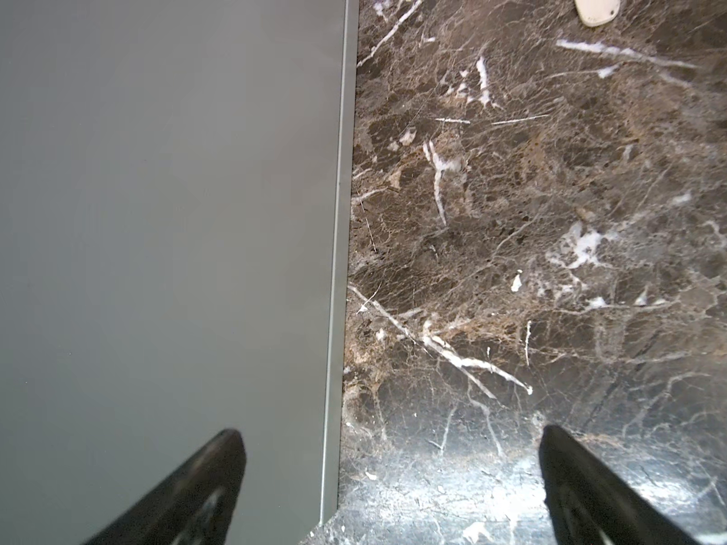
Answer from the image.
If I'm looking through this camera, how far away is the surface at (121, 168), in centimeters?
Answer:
14.0 cm.
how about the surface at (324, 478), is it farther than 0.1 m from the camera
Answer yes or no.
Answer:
Yes.
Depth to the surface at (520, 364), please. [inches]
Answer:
7.9 in.
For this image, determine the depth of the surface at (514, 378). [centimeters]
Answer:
20.1 cm.
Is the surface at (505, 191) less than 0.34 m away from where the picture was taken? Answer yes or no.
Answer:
Yes.
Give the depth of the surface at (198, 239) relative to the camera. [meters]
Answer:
0.168 m.
